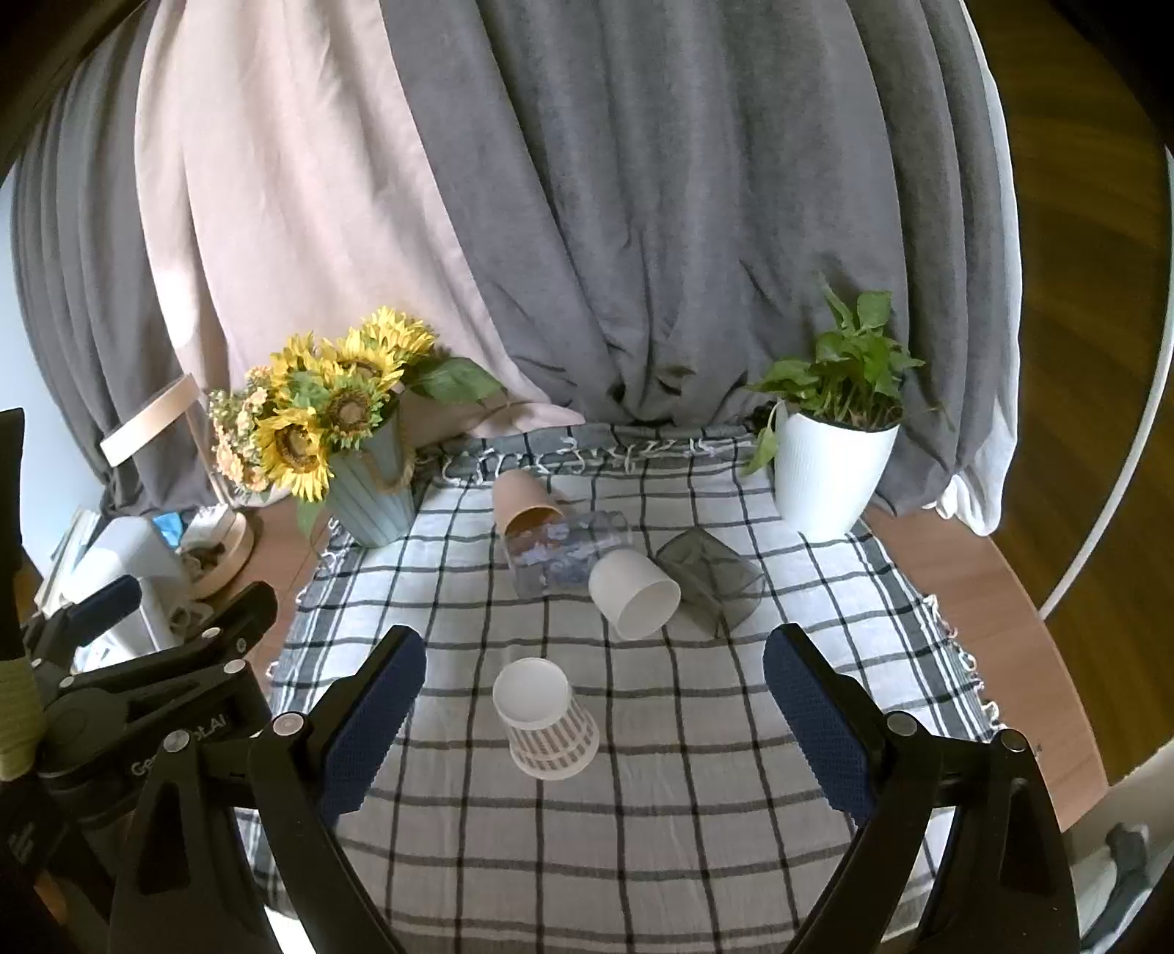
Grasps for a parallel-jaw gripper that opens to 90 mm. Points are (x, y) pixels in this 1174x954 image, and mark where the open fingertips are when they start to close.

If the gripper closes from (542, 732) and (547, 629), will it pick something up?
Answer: No

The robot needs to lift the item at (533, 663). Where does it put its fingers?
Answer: [[493, 735], [588, 694]]

